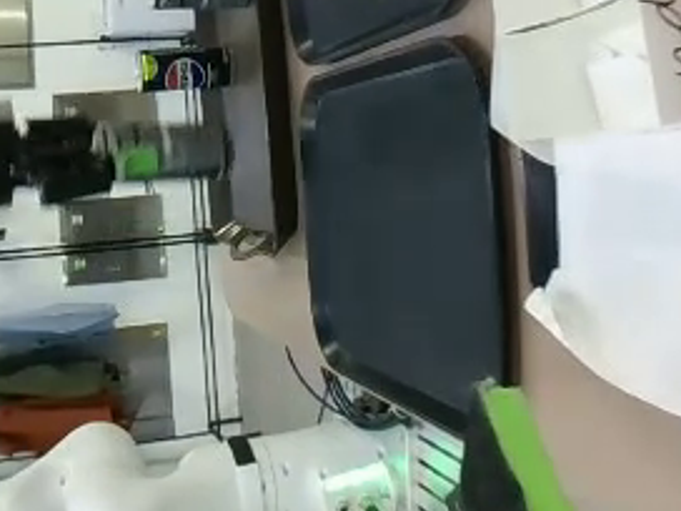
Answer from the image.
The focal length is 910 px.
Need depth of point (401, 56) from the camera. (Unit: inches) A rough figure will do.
24
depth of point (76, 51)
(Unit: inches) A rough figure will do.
136
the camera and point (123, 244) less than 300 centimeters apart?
nope
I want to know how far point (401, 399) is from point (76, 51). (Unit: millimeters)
3117
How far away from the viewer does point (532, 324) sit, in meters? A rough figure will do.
0.51
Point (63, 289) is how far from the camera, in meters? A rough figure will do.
3.52
